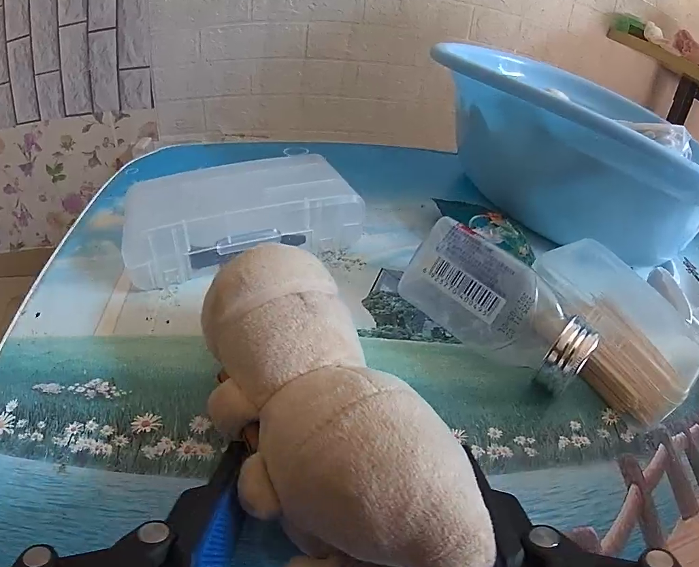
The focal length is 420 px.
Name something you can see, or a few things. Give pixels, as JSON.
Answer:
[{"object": "glass bottle", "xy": [487, 305]}]

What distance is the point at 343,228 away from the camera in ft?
0.668

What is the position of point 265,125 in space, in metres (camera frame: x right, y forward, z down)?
(-0.164, 0.779, -0.318)

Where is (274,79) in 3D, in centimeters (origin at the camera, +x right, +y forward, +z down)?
(-13.8, 71.9, -39.1)

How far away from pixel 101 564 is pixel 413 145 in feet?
2.801

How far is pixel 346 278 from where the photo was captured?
19.6 cm

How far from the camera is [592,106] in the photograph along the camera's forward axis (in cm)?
32.9

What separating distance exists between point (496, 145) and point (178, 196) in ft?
0.578

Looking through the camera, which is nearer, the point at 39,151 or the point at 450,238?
the point at 450,238

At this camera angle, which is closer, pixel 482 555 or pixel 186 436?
pixel 482 555

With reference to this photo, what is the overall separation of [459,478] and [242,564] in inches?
2.74

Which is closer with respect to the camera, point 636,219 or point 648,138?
point 648,138

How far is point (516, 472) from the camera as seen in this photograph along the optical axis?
125mm

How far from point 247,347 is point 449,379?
0.283ft

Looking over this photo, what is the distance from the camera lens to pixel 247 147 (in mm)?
316

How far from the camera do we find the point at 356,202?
197 mm

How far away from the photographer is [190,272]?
182 millimetres

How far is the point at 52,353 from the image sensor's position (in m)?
0.145
